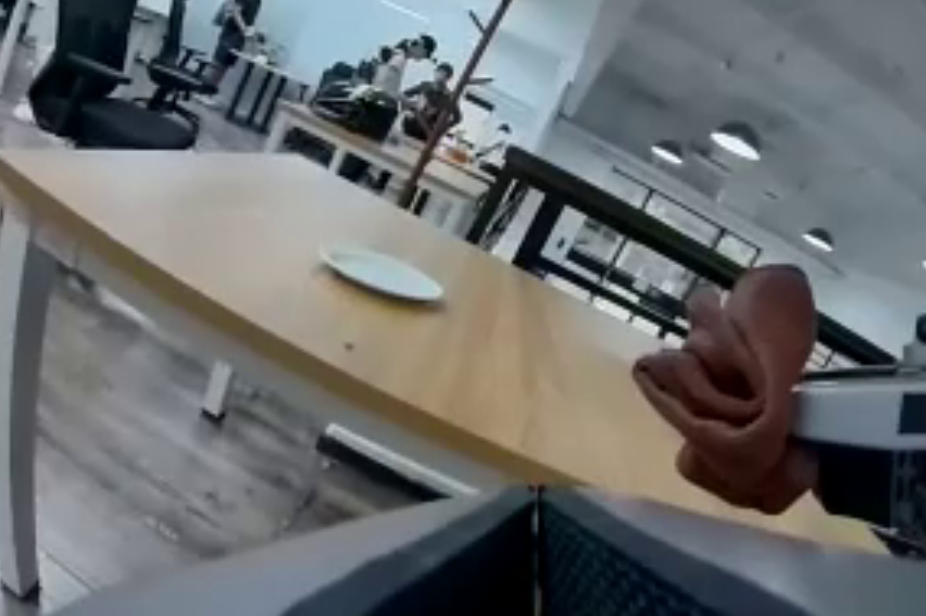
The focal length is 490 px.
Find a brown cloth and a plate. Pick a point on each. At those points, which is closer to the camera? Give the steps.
Brown cloth: at (725, 389), depth ≈ 19.8 cm
Plate: at (347, 268), depth ≈ 59.2 cm
Depths: 19.8 < 59.2
Closer to the camera: brown cloth
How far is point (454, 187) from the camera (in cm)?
213.2
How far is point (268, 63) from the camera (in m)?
5.135
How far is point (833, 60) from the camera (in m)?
4.335
